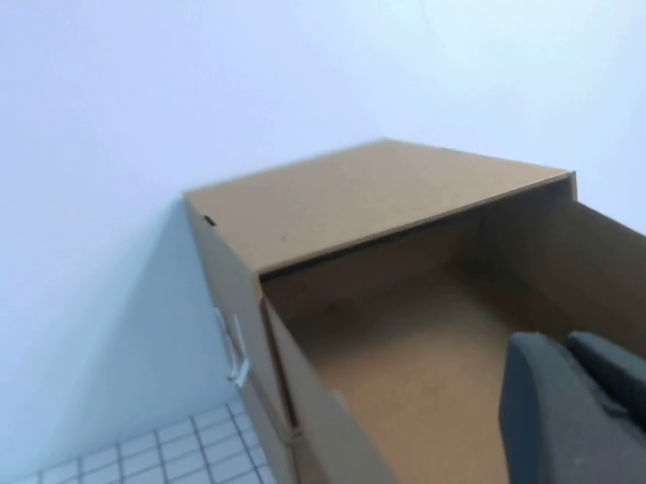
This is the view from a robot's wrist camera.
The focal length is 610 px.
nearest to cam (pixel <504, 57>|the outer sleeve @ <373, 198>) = The outer sleeve @ <373, 198>
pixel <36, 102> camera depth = 48.0 cm
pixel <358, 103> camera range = 56.8 cm
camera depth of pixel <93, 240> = 53.7 cm
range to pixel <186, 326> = 59.8 cm
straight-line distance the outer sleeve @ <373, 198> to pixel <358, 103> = 16.4 cm
